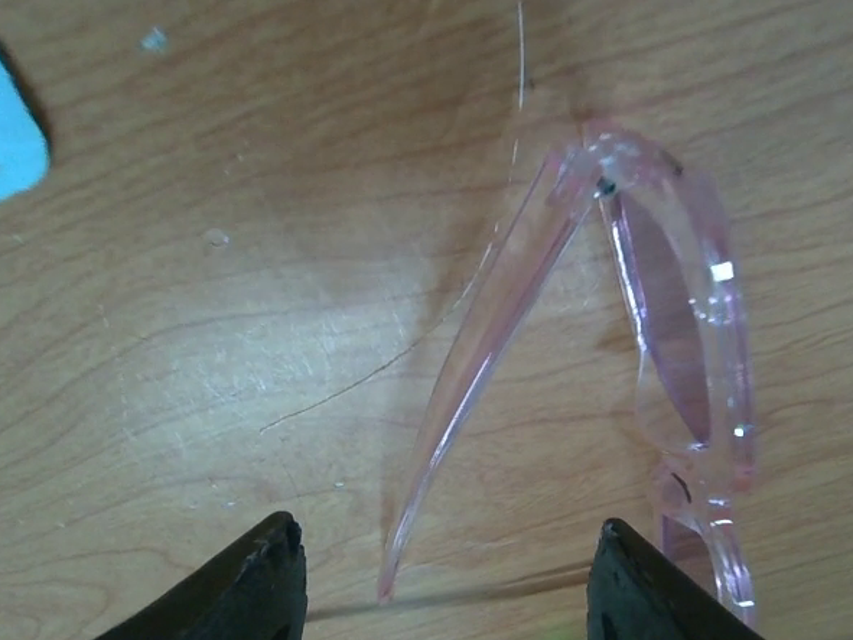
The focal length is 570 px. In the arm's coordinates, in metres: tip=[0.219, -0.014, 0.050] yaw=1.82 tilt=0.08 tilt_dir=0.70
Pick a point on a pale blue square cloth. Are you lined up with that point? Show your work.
Pale blue square cloth: pixel (15, 150)
Going straight down, the gripper lands at: (444, 382)
Offset right in the image ≈ -0.076 m
Offset up in the image ≈ 0.057 m
Image right, in the arm's axes = (cos(yaw), sin(yaw)) = (cos(1.82), sin(1.82)) = (-0.247, 0.969)
Image up, in the arm's axes = (-sin(yaw), cos(yaw)) = (-0.969, -0.247)
Move = offset right × image right + offset up × image up = -0.076 × (-0.247, 0.969) + 0.057 × (-0.969, -0.247) = (-0.036, -0.088) m
Goal = tip + move = (0.219, -0.014) + (-0.036, -0.088) = (0.183, -0.102) m
Length of the move = √((-0.036)² + (-0.088)²) = 0.095 m
Lined up (within 0.02 m)? 0.095 ≥ 0.02, so no
